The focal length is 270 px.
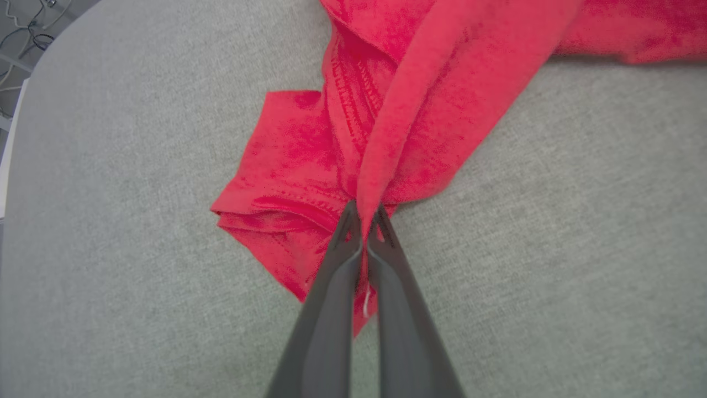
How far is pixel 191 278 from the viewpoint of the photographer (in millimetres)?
139

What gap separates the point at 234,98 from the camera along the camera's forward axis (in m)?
0.160

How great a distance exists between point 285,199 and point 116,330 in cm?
12.4

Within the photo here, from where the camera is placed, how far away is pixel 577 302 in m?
0.109

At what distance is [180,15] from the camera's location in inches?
7.64

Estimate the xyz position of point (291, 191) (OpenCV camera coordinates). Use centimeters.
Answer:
(-3.0, 0.0, 13.1)

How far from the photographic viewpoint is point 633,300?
10.6 centimetres

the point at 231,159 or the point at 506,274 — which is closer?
the point at 506,274

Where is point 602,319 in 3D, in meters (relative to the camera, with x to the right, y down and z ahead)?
(0.103, 0.053, 0.107)

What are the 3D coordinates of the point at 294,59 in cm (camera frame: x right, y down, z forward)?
(-3.5, -7.8, 15.9)

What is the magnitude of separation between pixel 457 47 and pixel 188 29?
7.29 inches

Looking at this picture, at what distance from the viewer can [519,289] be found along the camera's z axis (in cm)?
11.3

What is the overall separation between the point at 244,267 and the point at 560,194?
151mm

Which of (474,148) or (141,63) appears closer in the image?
(474,148)

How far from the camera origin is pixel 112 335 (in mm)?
143

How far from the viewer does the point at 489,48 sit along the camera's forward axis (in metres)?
0.119

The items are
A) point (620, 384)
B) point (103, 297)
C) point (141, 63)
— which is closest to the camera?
point (620, 384)

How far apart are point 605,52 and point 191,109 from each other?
0.224m

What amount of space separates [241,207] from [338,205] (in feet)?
0.156

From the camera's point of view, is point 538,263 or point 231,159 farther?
point 231,159

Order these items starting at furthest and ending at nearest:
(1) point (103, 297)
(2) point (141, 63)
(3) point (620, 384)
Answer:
(2) point (141, 63), (1) point (103, 297), (3) point (620, 384)

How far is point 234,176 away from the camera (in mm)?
147

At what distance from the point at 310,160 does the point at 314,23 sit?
91 millimetres
